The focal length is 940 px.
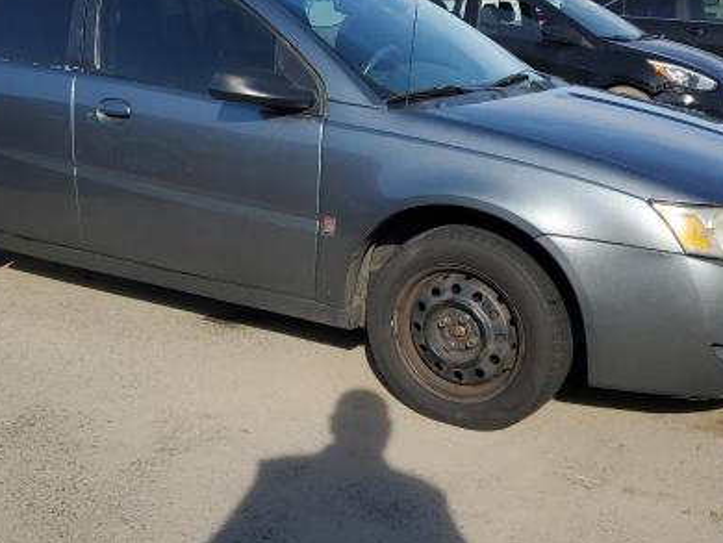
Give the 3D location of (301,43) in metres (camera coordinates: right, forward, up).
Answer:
(-0.23, 3.50, 0.86)

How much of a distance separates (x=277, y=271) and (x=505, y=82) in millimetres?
1328

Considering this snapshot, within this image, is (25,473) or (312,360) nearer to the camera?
(25,473)

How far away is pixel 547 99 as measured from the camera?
3.89m

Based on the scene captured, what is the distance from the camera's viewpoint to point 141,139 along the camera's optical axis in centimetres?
378

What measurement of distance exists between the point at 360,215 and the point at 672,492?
54.1 inches

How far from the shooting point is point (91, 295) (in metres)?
4.70

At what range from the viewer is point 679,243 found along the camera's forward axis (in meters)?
2.97

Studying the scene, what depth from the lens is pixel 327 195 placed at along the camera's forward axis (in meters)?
3.43

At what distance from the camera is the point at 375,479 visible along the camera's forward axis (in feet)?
10.1

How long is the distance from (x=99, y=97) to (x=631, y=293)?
2277 millimetres

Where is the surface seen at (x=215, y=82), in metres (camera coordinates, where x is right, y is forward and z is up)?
(-0.52, 3.31, 0.68)

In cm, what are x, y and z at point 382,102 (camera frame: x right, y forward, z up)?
(8, 342, 62)

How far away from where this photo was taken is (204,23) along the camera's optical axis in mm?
3739

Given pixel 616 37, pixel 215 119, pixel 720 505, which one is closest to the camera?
pixel 720 505

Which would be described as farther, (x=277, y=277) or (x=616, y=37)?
(x=616, y=37)

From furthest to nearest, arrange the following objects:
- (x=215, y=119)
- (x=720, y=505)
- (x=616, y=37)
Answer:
1. (x=616, y=37)
2. (x=215, y=119)
3. (x=720, y=505)

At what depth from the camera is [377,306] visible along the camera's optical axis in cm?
347

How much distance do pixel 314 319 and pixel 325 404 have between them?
13.0 inches

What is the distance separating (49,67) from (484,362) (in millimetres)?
2307

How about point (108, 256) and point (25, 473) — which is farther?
point (108, 256)

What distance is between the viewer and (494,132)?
3.26 metres

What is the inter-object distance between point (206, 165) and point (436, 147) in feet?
3.13
